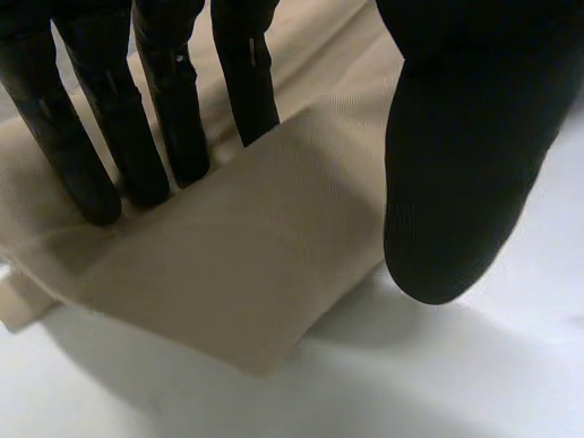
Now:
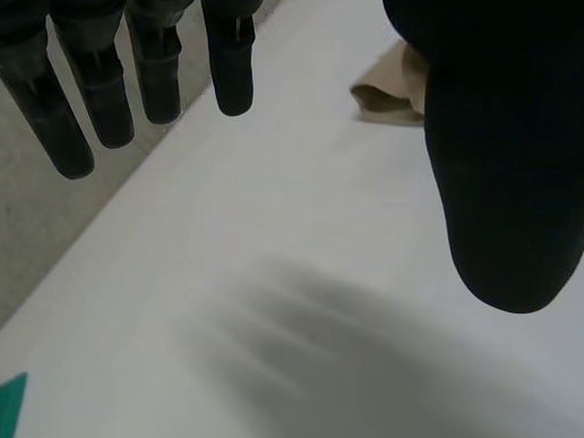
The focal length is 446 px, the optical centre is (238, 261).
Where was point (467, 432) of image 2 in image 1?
out of view
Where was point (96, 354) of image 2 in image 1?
out of view
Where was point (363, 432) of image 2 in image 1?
out of view
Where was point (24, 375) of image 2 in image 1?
out of view
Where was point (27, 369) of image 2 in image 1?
out of view
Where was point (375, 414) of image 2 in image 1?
out of view
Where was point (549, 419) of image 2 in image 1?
out of view
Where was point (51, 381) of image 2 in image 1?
out of view
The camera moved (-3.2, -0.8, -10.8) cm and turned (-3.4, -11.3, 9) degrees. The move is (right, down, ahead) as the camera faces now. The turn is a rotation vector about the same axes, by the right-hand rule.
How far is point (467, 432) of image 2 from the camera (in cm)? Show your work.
Match in image 1: out of view, so can't triangulate
Depth by eye: about 17.1 cm
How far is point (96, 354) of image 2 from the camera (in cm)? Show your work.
Match in image 1: out of view, so can't triangulate
Depth by eye: about 39.9 cm
